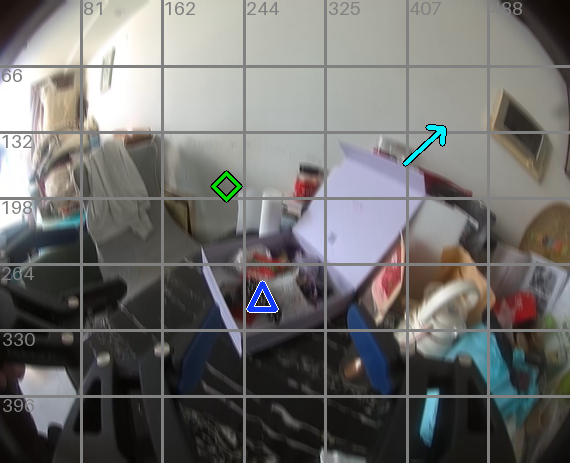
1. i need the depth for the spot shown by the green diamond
34.1 inches
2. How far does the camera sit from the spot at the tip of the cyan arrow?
15.8 inches
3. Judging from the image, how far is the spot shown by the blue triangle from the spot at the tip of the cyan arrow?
24.0 inches
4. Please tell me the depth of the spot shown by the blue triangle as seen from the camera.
13.2 inches
